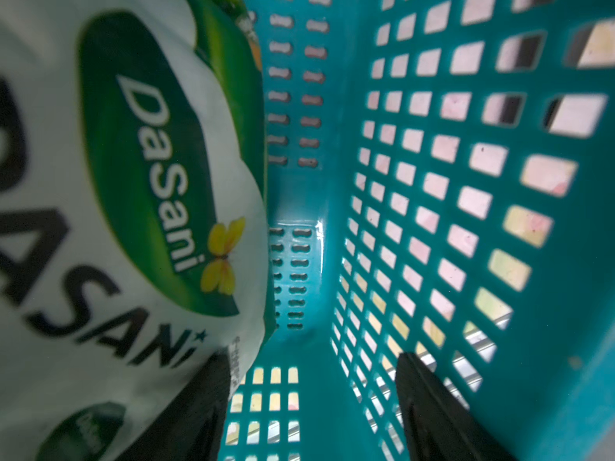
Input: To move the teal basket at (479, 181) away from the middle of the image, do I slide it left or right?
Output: right
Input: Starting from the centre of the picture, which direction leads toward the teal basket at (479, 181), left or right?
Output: right
